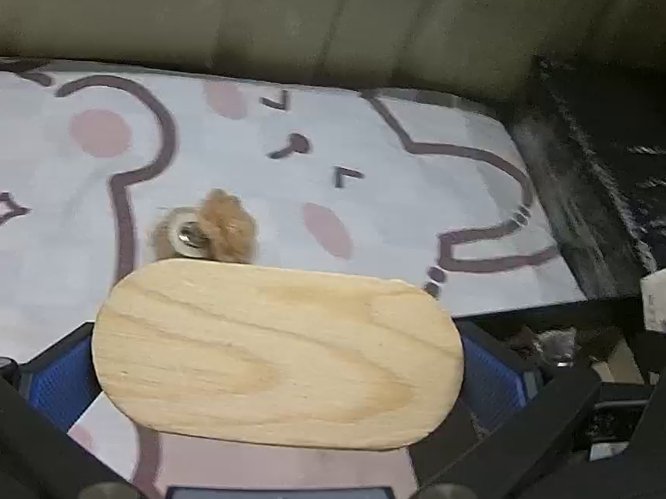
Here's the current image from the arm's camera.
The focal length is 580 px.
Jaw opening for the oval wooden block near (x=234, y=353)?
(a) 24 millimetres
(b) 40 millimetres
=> b
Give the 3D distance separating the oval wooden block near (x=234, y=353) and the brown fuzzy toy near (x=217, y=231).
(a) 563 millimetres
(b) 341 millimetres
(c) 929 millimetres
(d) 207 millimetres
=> d
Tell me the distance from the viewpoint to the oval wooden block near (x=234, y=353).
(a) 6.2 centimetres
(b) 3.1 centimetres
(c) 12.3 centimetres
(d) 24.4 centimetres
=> c
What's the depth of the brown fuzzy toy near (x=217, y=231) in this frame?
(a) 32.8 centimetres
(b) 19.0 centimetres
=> a
